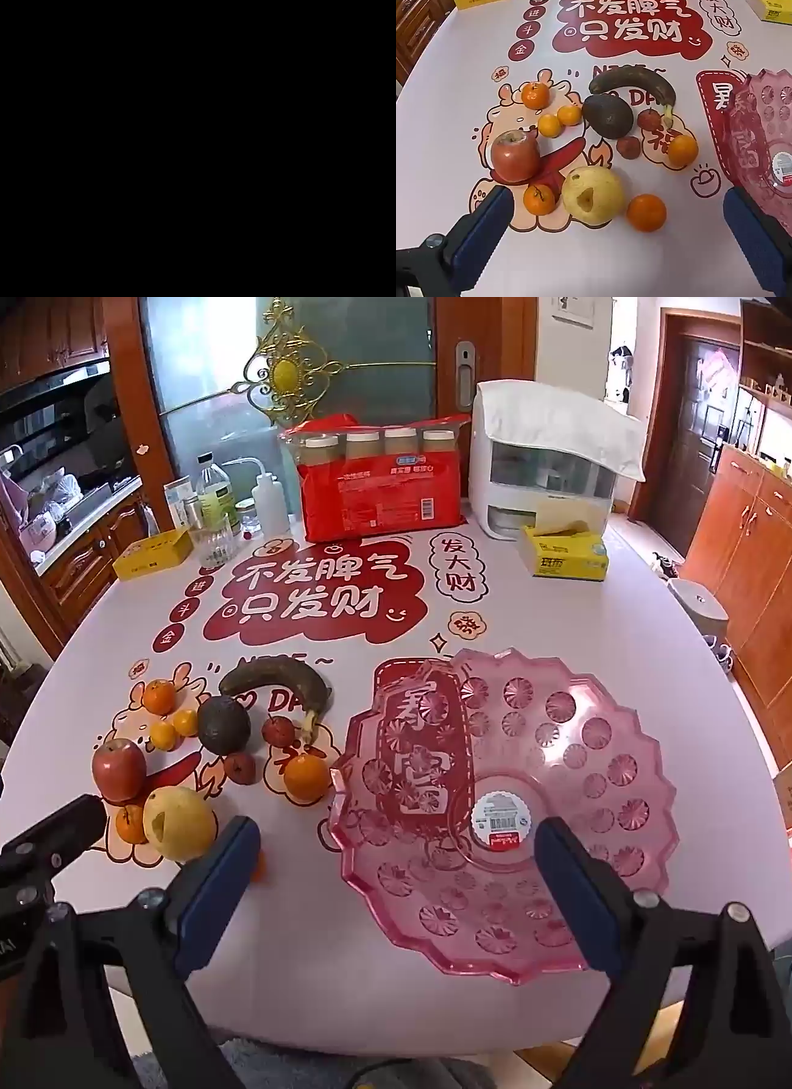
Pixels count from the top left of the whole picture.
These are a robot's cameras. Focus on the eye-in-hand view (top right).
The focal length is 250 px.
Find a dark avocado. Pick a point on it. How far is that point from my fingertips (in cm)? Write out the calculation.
Where the fingertips would meet: pixel (615, 182), depth ≈ 13.1 cm
Dark avocado: pixel (607, 115), depth ≈ 31.8 cm
Forward = object depth - fingertip depth = 31.8 - 13.1 = 18.7 cm
Right of the fingertips ≈ -1.0 cm
Down from the fingertips ≈ -3.7 cm
Total distance = √(forward² + right² + down²) = √(18.7² + (-1.0)² + (-3.7)²) = 19.1 cm
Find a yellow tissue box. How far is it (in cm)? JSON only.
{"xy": [773, 4], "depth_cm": 48.6}
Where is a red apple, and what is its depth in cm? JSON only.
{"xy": [514, 157], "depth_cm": 28.3}
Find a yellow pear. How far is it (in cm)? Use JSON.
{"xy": [592, 195], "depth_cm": 25.6}
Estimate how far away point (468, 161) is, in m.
0.330
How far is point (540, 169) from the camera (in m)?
0.325
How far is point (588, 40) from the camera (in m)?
0.467
